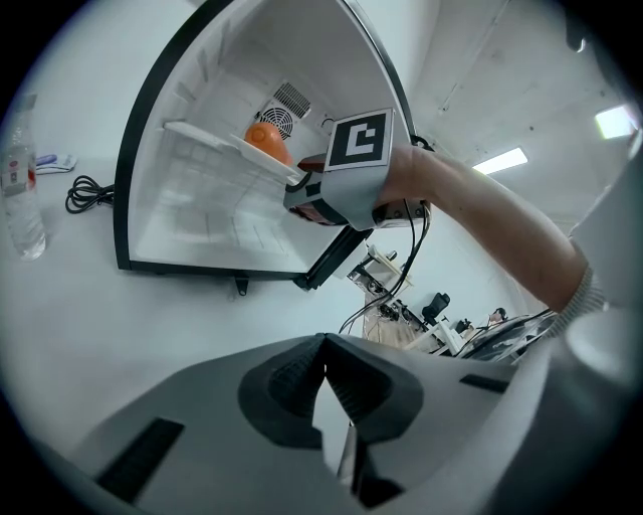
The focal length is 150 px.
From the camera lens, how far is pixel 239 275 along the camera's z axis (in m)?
0.280

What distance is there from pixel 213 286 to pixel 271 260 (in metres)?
0.138

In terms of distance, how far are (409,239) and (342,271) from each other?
3.382m

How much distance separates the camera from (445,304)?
286.2cm

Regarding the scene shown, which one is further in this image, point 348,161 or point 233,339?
point 233,339

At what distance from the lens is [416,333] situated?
3128 mm

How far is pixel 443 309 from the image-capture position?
291.4 cm

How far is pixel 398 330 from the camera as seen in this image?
2711 millimetres

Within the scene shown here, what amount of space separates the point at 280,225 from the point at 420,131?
3.401 meters

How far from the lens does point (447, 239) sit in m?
2.964

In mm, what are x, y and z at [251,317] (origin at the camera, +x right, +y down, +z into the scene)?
(-134, 111, 262)

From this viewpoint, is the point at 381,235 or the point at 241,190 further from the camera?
the point at 381,235

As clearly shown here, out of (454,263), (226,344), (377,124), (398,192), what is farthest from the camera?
(454,263)

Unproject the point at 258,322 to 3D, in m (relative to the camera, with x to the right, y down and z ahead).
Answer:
(-0.121, 0.121, 0.265)

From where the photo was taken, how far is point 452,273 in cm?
301.2

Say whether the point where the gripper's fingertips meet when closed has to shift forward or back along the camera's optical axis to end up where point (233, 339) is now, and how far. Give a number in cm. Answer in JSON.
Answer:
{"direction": "forward", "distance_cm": 9.9}

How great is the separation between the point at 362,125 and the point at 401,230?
11.862 feet

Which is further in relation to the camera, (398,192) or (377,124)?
(398,192)

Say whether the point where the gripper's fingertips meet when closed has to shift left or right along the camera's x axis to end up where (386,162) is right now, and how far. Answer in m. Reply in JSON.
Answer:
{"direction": "right", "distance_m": 0.032}

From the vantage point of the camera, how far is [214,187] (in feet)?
0.986

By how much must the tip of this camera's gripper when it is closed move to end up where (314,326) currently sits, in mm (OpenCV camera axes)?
(-26, 112, 243)

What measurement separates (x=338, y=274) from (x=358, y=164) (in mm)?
366

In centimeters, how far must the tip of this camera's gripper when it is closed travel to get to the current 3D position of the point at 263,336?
20.1

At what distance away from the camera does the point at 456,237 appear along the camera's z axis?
113.93 inches

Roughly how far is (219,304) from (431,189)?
33.2 cm

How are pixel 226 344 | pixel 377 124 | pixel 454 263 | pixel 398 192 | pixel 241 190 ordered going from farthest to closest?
pixel 454 263
pixel 241 190
pixel 226 344
pixel 398 192
pixel 377 124

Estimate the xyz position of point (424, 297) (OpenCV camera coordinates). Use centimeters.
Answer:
(251.9, 93.7, 326.1)
